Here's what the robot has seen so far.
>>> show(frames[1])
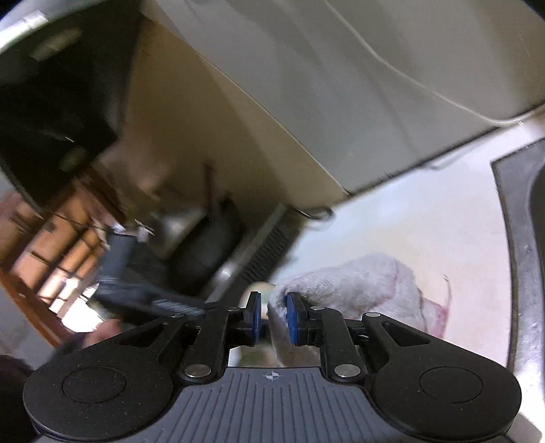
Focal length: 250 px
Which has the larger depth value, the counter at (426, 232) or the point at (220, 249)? The more distant is the point at (220, 249).
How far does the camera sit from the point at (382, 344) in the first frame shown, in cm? It's 6.6 cm away.
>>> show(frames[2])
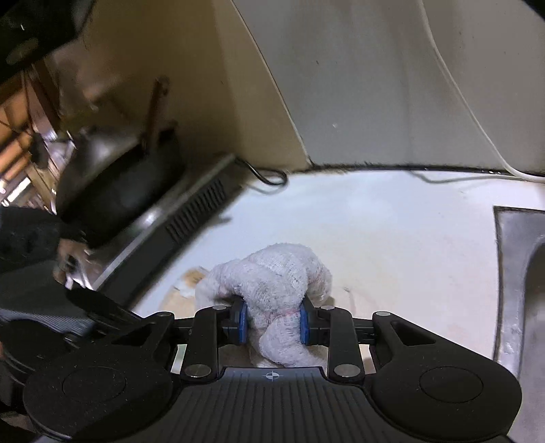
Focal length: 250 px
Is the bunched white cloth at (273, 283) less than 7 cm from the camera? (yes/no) no
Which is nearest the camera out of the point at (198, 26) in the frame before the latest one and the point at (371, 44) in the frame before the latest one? The point at (371, 44) in the frame before the latest one is closer.
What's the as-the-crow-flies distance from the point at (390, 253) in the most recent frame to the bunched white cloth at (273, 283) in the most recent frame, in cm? Roughly 18.6 cm.
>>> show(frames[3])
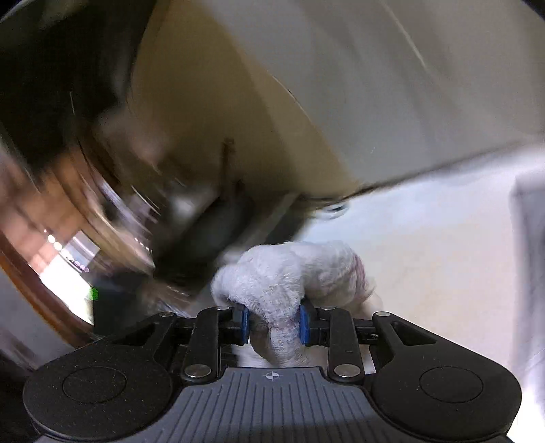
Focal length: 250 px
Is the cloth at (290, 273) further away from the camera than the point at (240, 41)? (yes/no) no
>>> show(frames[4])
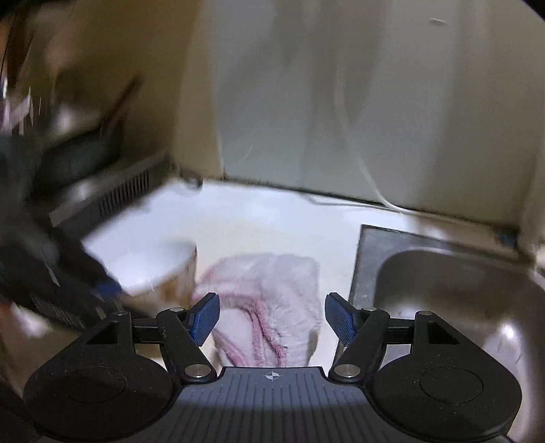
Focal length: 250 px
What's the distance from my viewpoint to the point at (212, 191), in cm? Somewhere near 51.8 cm.
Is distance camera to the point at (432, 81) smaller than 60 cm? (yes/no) yes
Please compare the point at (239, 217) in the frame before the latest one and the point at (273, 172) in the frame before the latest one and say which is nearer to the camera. I'd say the point at (239, 217) in the frame before the latest one.
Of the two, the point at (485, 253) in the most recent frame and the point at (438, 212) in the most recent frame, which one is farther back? The point at (438, 212) in the most recent frame, by depth.
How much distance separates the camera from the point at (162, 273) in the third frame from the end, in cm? Roughly 41.3 cm from the viewpoint.
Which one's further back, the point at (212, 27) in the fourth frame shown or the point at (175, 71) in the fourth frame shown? The more distant is the point at (175, 71) in the fourth frame shown.
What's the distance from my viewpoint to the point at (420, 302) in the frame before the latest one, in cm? Somewhere near 22.6 cm.
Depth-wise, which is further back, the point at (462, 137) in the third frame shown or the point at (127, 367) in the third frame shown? Looks like the point at (462, 137) in the third frame shown.
